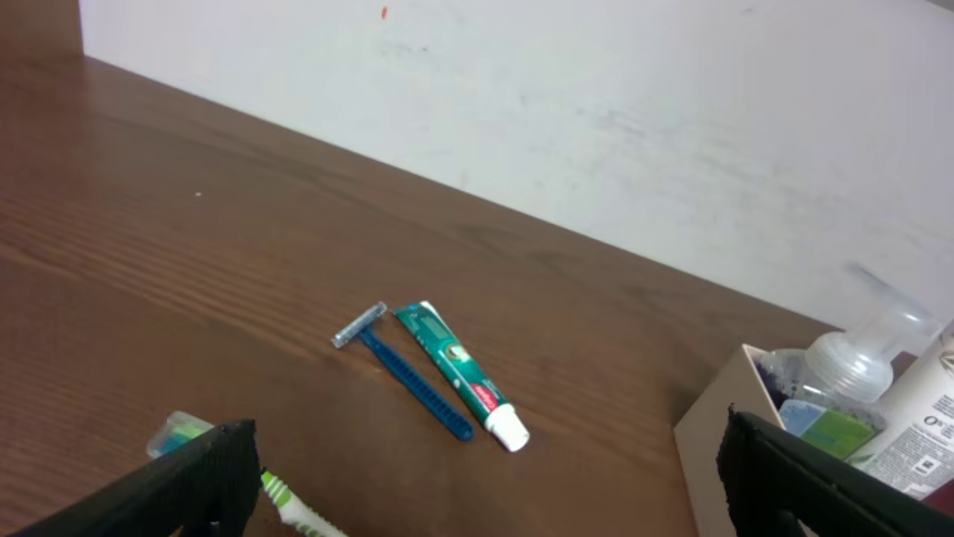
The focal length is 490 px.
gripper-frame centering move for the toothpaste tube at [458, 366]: 16 mm to the left, 133 mm down
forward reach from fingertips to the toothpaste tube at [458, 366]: 198 mm
